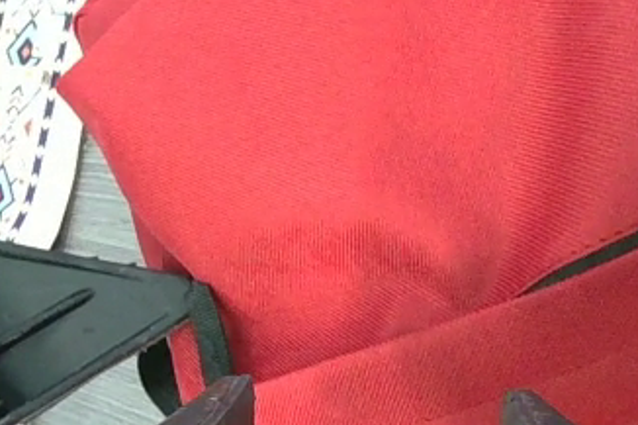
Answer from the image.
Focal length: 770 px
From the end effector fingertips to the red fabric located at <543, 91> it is 9.3 centimetres.
